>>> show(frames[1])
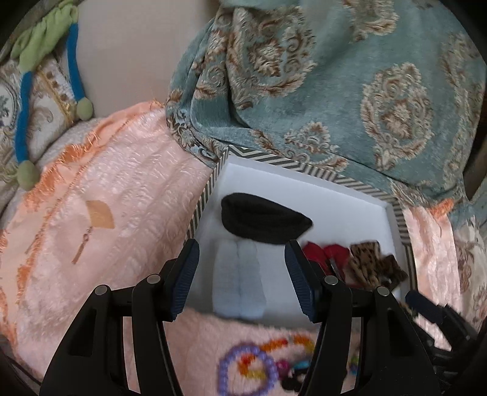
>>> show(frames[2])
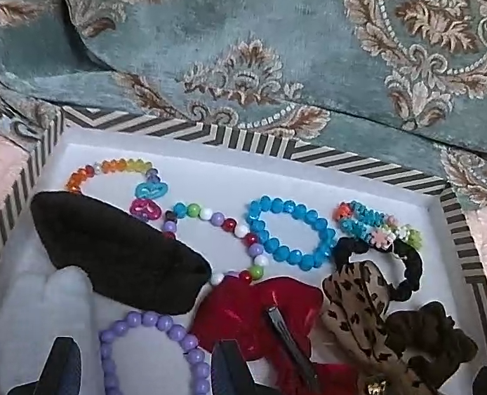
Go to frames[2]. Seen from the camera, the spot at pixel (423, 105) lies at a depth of 40.3 centimeters.
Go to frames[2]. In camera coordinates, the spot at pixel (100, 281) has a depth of 23.3 centimeters.
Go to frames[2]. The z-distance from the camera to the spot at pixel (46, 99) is 35.2 centimeters.
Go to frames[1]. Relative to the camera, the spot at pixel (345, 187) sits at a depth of 28.5 centimeters.
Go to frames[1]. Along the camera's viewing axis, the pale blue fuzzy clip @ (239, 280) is 16.2 centimeters out.
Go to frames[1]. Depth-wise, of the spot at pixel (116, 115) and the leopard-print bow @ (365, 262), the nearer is the leopard-print bow @ (365, 262).
